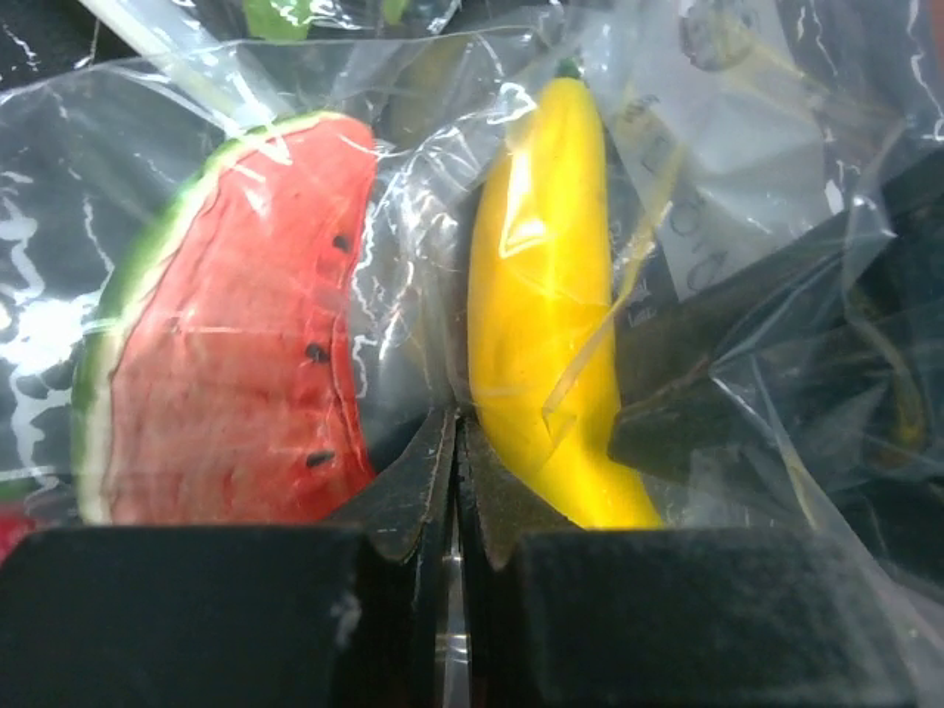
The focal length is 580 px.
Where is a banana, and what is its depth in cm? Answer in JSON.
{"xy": [546, 295], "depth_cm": 12.5}
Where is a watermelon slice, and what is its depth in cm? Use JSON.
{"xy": [238, 326], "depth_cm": 11.4}
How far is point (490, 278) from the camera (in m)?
0.129
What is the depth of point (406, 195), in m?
0.142
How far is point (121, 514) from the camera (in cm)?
10.5
